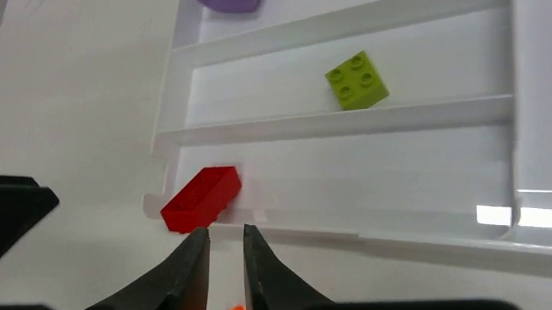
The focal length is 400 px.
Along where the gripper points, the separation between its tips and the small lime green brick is 144 mm.
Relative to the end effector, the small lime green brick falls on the right.
